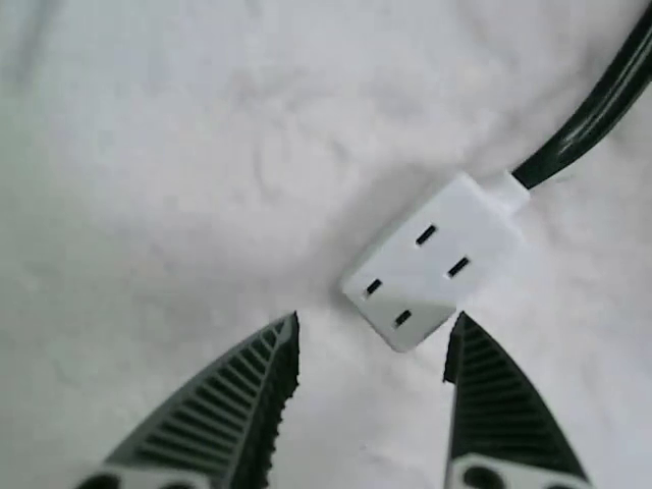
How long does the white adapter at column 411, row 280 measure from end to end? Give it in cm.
approx. 5.9 centimeters

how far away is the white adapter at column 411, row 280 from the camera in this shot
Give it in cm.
approx. 13.9 centimeters

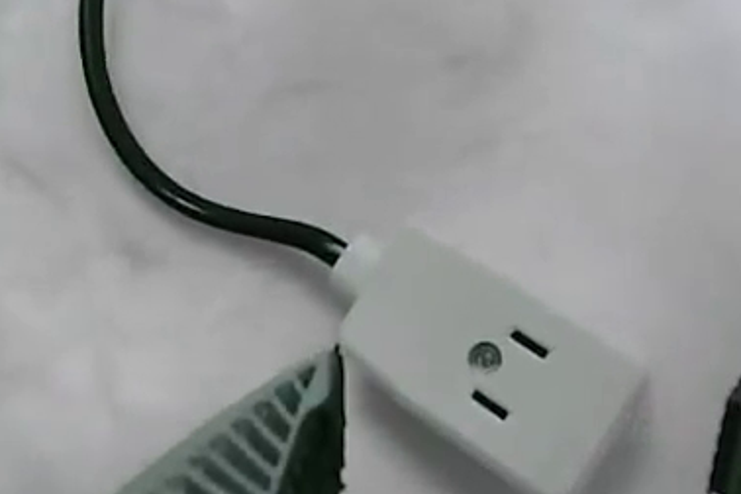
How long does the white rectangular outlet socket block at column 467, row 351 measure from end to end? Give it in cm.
approx. 5.1 centimeters

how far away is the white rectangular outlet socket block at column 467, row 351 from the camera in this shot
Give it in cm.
approx. 13.4 centimeters

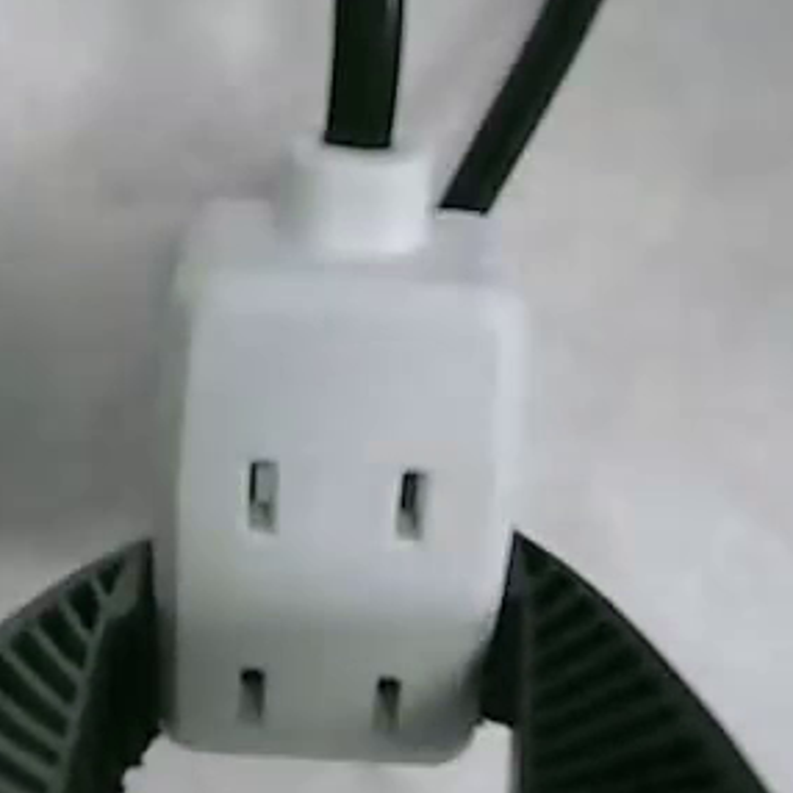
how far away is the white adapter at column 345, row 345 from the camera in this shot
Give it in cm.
approx. 9.9 centimeters

